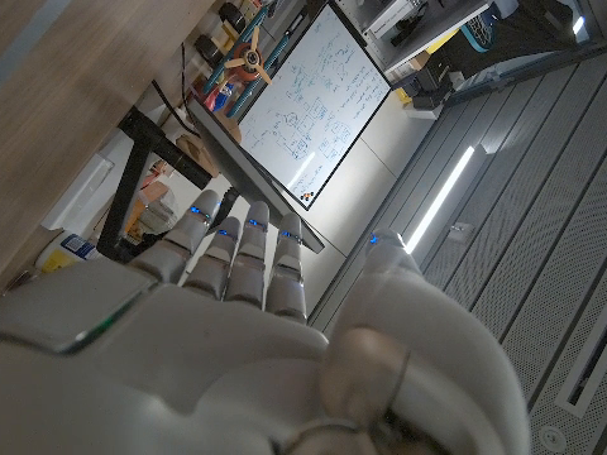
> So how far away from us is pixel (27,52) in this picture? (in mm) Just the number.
211
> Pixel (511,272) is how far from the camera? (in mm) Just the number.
1438
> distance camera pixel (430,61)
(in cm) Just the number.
212.7
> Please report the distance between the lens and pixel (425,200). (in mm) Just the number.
2192
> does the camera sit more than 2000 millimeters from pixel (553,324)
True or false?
False.
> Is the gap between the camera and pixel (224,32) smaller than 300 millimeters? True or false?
False.
